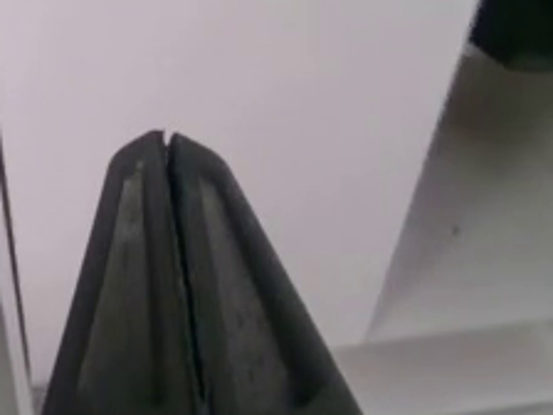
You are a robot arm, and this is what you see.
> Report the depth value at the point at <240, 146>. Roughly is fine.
17 in.
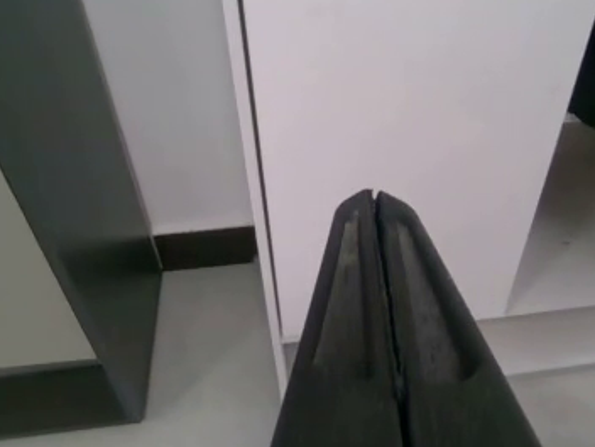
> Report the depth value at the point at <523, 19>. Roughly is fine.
14 in.
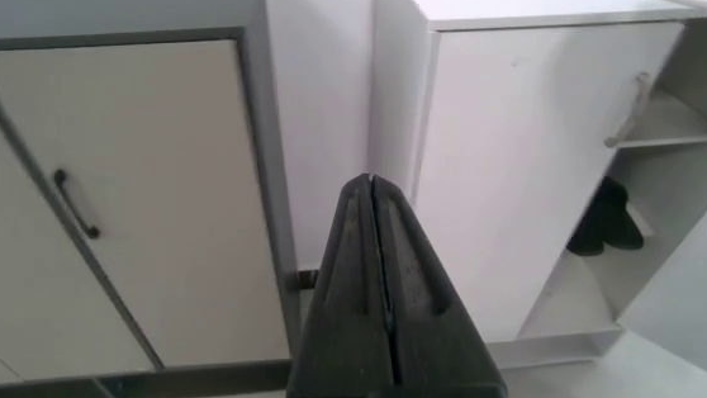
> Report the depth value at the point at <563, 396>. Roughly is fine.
33 in.
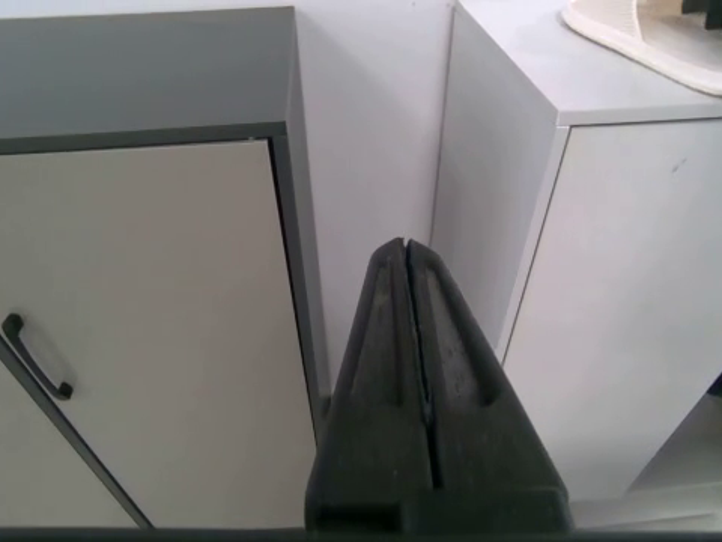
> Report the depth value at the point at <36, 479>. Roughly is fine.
20 in.
